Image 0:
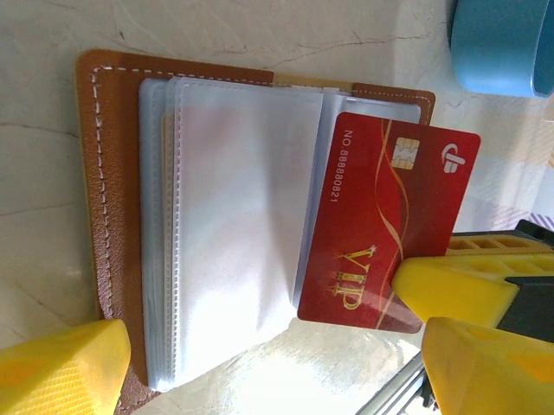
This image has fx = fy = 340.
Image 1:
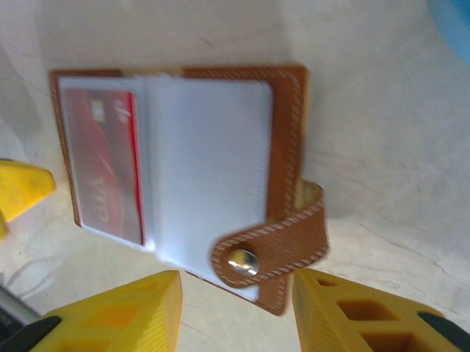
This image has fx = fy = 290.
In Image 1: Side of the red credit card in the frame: left.
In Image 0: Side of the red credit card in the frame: right.
